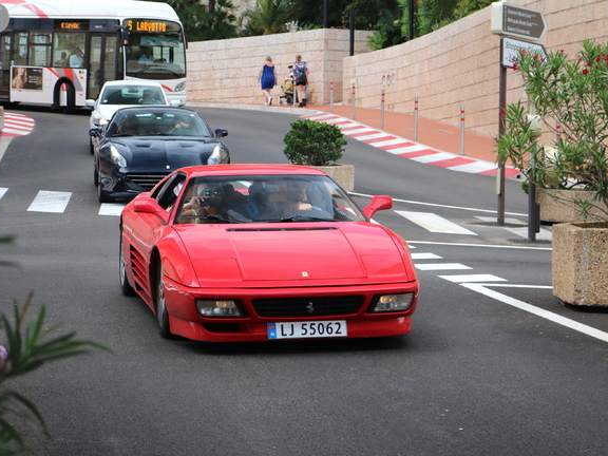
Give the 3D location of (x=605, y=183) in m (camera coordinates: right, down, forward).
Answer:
(2.54, -0.38, 9.01)

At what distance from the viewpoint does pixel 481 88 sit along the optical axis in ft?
104

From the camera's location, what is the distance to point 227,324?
6.85 meters

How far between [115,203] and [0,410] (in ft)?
49.5

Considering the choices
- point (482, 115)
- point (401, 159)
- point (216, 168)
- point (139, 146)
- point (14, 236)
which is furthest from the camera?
point (482, 115)

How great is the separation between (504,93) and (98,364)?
11.3m

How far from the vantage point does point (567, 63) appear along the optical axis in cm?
936

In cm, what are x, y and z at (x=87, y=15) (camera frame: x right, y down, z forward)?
(-676, -662, 3318)

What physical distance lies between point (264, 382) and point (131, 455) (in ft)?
5.10

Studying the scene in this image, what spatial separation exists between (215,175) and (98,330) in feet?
4.87

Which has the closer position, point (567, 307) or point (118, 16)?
point (567, 307)

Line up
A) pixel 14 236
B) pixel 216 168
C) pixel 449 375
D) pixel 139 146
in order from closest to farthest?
pixel 14 236
pixel 449 375
pixel 216 168
pixel 139 146

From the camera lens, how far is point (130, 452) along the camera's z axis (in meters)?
4.70

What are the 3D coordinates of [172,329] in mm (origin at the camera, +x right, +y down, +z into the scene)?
(-878, 681, 7128)

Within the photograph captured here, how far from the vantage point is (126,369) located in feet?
21.0

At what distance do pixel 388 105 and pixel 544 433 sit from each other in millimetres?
36776

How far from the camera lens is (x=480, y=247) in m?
14.2

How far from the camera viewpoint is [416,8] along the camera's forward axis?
45.5 meters

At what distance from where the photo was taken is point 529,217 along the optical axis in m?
15.4

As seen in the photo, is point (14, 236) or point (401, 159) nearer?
point (14, 236)

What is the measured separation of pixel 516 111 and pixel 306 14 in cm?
4665

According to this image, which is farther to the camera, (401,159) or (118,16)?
(118,16)

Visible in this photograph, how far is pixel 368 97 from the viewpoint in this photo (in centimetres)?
4359
